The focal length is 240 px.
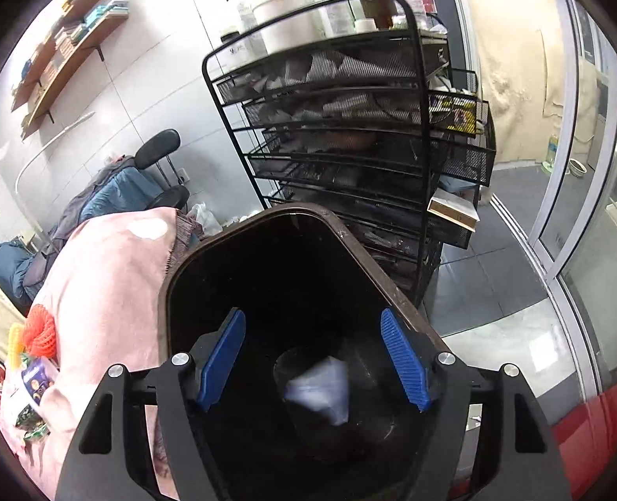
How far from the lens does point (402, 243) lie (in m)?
0.50

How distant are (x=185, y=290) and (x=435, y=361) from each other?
26.8 cm

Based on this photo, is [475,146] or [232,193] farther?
[232,193]

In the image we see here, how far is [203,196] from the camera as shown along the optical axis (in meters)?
1.31

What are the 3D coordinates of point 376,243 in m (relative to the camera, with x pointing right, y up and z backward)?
(0.159, 0.018, -0.550)

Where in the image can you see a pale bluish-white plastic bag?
[321,389]

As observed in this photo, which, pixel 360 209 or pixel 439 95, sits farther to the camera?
pixel 360 209

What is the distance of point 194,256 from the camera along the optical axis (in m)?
0.27

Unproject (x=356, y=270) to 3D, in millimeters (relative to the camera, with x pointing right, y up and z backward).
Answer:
(43, -18, -215)

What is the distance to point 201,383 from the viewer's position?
0.06 m

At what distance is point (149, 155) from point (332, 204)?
3.366 feet

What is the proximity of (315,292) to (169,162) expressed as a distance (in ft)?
3.69

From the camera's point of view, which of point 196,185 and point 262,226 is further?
point 196,185

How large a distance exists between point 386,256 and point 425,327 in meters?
0.44

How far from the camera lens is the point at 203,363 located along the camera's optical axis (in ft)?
0.24

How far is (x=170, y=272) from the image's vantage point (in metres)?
0.25

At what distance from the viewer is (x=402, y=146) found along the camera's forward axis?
1.256ft

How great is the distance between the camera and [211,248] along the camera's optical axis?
0.895ft
